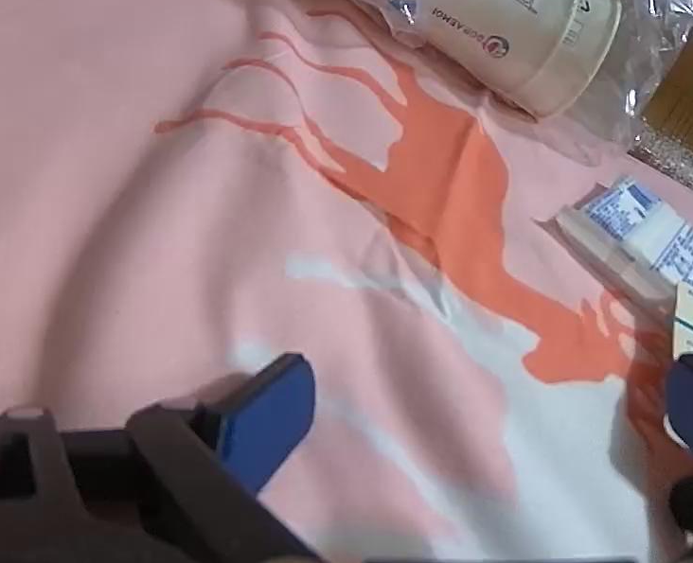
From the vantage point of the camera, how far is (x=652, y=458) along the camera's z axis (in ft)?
0.666

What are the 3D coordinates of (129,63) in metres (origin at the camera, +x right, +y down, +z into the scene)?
(-0.078, -0.072, 0.228)

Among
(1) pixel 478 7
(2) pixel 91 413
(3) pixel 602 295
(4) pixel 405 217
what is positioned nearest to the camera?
(2) pixel 91 413

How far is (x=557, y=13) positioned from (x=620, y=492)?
249 mm

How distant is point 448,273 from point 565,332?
47mm

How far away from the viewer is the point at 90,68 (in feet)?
0.702

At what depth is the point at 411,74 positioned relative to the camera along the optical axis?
0.332m

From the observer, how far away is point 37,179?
6.74 inches

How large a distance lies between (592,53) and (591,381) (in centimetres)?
20.0

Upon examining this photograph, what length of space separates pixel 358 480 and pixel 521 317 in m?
0.099

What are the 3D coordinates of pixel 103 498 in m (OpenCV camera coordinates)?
(-0.034, 0.030, 0.090)

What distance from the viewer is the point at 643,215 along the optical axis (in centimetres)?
31.4

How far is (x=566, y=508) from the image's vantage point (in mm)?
172

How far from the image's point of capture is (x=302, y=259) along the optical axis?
0.187 metres

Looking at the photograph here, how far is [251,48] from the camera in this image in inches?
10.45

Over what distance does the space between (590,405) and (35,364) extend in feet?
0.523

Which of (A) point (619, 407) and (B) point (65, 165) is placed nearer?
(B) point (65, 165)

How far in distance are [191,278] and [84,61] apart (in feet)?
0.324

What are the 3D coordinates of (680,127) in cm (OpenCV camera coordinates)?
(22.6, -10.4, 43.5)

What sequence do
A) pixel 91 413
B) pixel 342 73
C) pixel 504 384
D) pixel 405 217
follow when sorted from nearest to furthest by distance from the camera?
pixel 91 413, pixel 504 384, pixel 405 217, pixel 342 73

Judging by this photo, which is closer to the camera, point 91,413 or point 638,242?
point 91,413

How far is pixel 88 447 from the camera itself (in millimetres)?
91

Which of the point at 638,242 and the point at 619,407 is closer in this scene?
the point at 619,407
